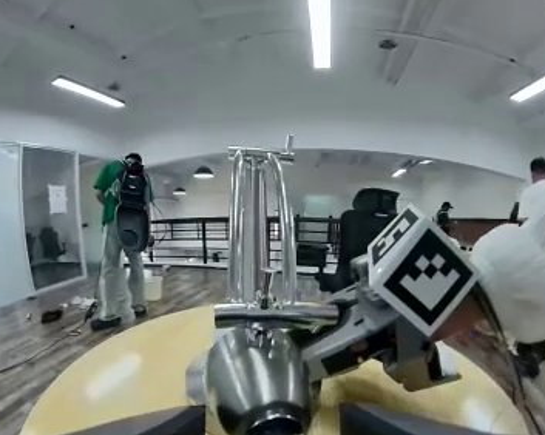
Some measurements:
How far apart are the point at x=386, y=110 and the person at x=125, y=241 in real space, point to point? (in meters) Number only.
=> 4.07
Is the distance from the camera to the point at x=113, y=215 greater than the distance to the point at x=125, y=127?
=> no
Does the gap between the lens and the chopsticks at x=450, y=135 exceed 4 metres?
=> chopsticks not visible
